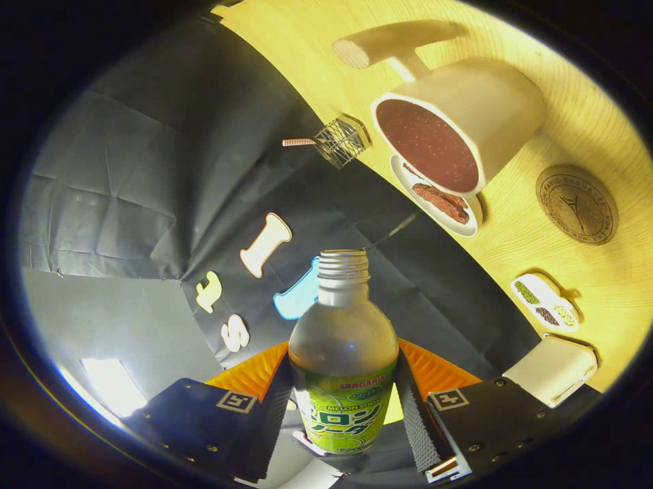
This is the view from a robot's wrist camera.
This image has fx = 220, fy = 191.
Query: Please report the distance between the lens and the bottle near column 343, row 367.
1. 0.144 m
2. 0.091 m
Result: 2
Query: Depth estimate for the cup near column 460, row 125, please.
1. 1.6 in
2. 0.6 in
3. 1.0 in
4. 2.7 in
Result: 4
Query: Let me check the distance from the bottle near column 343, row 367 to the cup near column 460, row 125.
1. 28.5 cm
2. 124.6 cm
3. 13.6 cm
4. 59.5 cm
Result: 3
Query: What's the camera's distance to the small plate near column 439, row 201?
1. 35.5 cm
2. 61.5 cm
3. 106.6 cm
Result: 1
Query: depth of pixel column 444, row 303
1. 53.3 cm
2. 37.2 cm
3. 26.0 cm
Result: 1
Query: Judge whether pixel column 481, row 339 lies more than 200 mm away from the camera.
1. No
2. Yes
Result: 2
